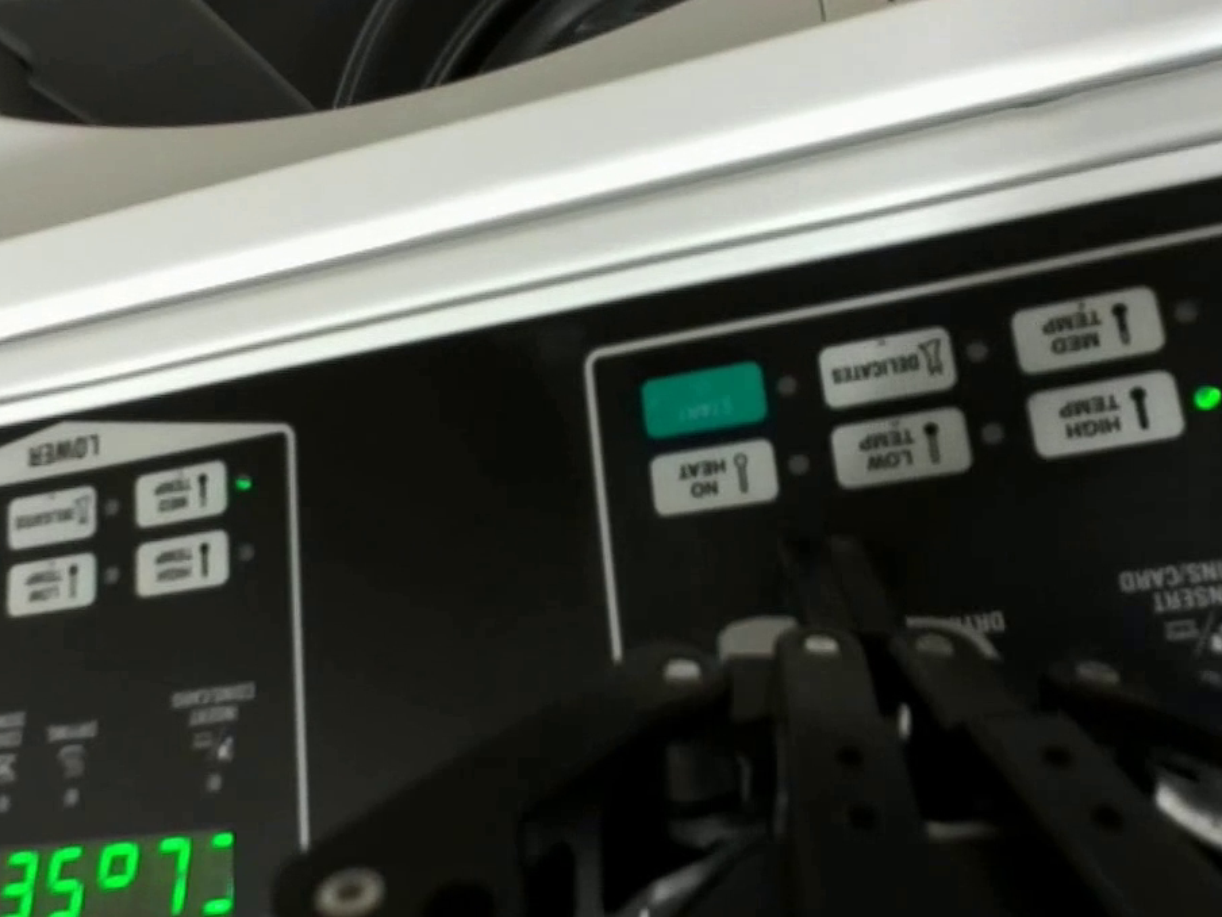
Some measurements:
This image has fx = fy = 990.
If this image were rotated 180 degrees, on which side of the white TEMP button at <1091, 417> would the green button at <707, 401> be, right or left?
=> right
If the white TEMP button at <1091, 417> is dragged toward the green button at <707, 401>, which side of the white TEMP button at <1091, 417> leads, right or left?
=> left
